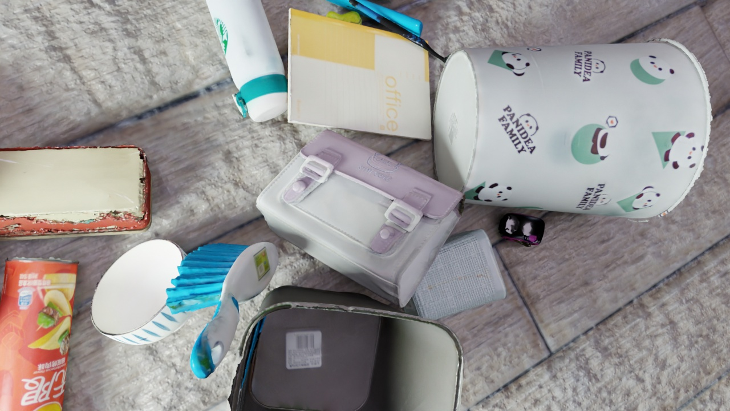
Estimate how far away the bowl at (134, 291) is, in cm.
57.8
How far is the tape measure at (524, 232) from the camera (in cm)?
70.5
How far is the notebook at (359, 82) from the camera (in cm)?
67.8
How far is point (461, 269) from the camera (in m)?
0.612
